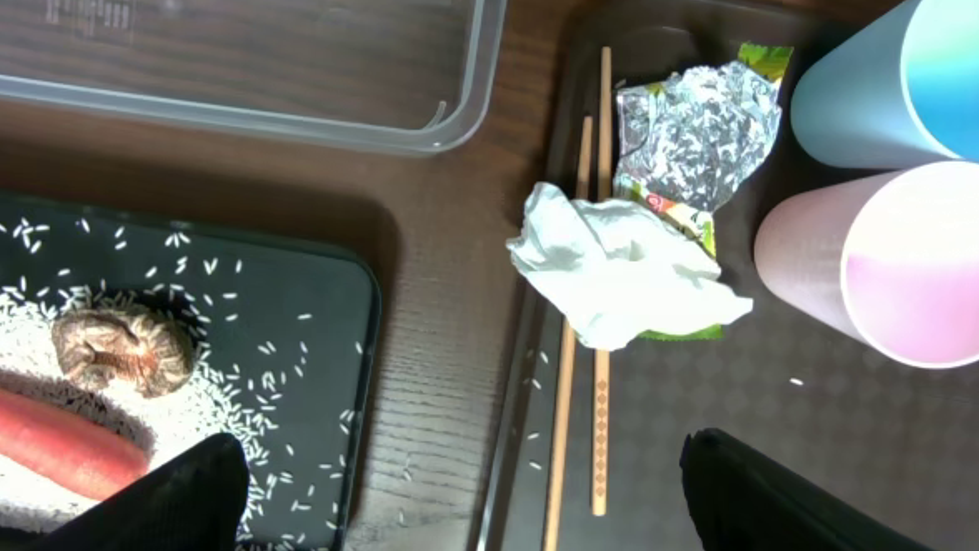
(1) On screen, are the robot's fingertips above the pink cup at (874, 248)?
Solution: No
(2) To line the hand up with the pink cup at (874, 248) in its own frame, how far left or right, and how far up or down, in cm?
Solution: Right 18.2 cm / down 2.5 cm
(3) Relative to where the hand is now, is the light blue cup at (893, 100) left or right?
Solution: Right
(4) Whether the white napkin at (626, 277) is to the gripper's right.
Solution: Yes
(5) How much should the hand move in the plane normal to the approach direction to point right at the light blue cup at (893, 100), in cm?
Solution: Right 15.7 cm / up 4.1 cm
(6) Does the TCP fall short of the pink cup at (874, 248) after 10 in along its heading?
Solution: No
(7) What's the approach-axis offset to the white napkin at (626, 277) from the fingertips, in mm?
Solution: 148 mm
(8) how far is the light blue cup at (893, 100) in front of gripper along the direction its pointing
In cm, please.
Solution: 13.4 cm
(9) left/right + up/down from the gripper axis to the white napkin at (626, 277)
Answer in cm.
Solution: Right 7.3 cm / down 3.9 cm
